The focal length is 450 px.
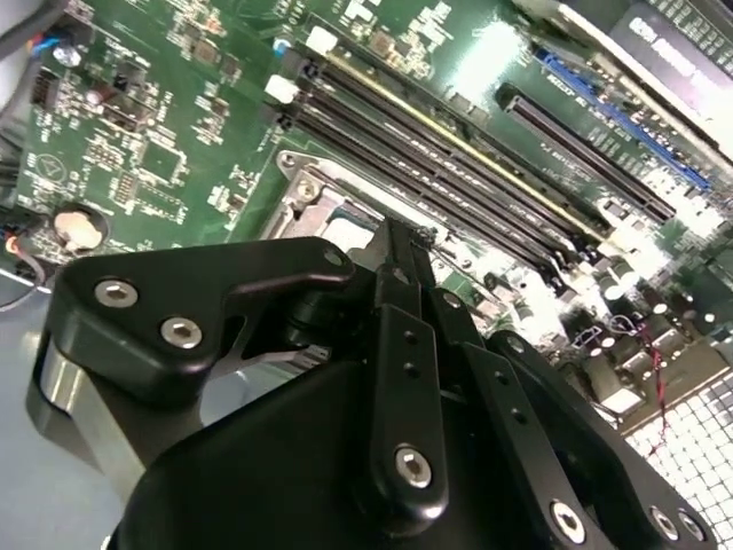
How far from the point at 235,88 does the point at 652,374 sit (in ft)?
0.786

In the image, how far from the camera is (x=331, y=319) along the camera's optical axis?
0.109m

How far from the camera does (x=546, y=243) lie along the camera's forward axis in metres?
0.202

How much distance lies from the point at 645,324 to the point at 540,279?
6.1cm

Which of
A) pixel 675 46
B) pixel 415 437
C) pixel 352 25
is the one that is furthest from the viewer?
pixel 352 25

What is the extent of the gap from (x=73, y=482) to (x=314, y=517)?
1.139 feet

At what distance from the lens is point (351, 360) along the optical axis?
0.090 meters

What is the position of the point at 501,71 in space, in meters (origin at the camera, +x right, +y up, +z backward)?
(0.050, 0.074, -0.166)

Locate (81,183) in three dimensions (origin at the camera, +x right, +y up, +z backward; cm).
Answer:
(-12.3, 3.9, -19.5)

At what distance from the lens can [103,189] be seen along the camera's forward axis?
19.7 centimetres

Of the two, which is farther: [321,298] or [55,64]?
[55,64]

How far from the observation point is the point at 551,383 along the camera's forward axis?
0.352 feet

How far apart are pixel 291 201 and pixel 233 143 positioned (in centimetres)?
3.3

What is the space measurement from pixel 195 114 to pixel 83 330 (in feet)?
0.441

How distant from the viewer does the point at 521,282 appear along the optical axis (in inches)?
8.69

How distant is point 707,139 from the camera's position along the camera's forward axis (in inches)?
4.34

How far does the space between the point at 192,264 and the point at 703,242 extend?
224 mm

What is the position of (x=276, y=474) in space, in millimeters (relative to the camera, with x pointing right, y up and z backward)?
(-12, -27, -61)

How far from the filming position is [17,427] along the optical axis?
0.971 feet

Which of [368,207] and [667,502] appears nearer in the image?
[667,502]

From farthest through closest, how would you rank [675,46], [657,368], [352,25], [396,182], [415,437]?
[657,368]
[396,182]
[352,25]
[675,46]
[415,437]

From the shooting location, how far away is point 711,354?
0.687ft

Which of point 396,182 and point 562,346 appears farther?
point 562,346
